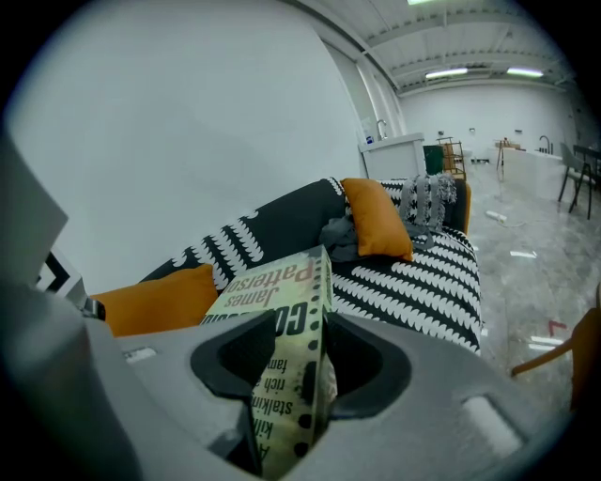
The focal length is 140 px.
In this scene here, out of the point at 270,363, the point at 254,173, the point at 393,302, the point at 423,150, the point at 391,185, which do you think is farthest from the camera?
the point at 423,150

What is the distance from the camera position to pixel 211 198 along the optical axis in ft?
1.338

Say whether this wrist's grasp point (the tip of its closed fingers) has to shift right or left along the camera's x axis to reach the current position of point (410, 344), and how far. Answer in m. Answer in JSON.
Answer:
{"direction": "right", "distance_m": 0.062}

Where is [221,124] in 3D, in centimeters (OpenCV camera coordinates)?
(-29.4, -42.4, 38.1)

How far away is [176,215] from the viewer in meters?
0.340

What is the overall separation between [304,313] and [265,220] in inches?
15.92

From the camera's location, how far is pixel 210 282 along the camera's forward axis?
0.307 metres

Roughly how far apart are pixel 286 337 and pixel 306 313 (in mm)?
26

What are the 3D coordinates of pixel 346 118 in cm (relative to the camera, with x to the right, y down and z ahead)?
(33.2, -96.0, 87.2)

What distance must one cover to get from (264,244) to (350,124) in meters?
1.177

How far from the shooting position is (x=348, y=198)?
20.51 inches

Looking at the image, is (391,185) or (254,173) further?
(391,185)

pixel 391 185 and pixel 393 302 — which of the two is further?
pixel 391 185

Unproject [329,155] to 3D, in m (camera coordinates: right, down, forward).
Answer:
(0.155, -0.521, 0.766)

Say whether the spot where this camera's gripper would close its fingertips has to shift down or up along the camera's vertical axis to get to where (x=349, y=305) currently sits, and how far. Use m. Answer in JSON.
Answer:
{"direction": "down", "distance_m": 0.104}

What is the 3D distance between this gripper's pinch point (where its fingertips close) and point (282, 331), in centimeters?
2.4

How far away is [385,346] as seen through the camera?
0.182 feet

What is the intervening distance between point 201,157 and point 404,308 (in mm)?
705

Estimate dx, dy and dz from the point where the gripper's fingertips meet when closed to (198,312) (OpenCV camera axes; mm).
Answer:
(-203, 88, 125)

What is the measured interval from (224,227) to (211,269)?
5.54 inches

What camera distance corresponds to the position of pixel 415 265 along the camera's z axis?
1.121 feet

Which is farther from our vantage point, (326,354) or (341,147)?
(341,147)

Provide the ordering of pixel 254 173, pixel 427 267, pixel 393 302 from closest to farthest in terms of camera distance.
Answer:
pixel 393 302 < pixel 427 267 < pixel 254 173

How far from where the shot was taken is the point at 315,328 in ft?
0.331

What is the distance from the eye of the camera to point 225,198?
1.438 ft

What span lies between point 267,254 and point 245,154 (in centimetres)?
38.1

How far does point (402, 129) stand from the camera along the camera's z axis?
191.1 centimetres
